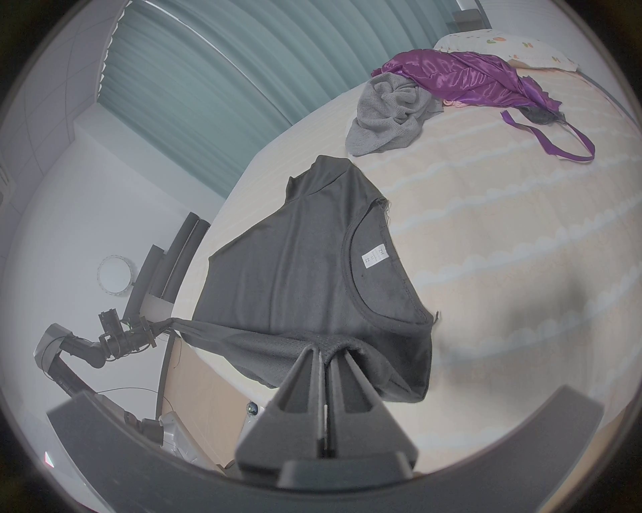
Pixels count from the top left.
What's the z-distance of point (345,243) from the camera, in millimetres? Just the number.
244

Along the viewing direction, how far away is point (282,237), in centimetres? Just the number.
35.2

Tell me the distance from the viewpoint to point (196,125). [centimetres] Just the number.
131.9

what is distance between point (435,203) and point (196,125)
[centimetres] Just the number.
228.3

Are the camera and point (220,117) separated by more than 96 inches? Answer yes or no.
No

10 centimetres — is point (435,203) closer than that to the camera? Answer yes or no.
No

